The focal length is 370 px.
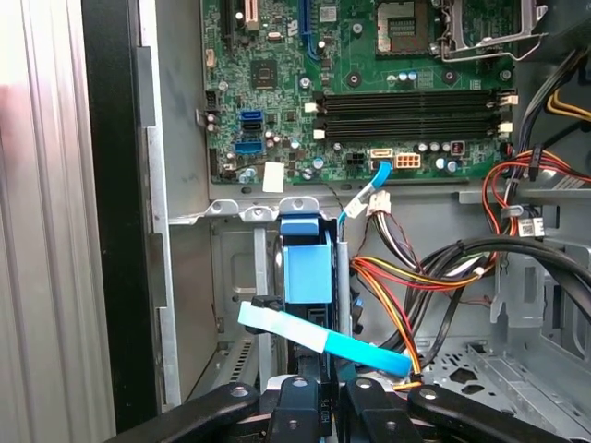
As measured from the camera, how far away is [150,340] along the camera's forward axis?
155 mm

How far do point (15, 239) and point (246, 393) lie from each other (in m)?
0.34

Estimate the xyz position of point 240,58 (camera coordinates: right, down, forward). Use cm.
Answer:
(-4.5, -13.8, 29.9)

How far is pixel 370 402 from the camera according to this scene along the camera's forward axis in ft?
0.32

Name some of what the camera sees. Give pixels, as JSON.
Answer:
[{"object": "light blue flat cable", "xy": [323, 339]}]

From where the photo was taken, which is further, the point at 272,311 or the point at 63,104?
the point at 63,104

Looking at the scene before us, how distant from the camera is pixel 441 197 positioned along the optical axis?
316 mm

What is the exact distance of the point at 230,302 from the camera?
13.09 inches

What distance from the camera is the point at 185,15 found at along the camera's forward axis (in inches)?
10.38

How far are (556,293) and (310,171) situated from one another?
23.5 cm

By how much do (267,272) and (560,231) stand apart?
207 millimetres

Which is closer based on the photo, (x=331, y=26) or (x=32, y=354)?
(x=331, y=26)

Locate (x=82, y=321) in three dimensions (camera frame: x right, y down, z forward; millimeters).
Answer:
(-203, 91, 345)

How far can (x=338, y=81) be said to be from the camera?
298 mm

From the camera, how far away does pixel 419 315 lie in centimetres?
26.4

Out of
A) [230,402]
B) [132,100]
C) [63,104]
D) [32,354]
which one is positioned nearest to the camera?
[230,402]

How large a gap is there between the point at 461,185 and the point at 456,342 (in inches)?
5.61

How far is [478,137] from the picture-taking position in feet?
0.97
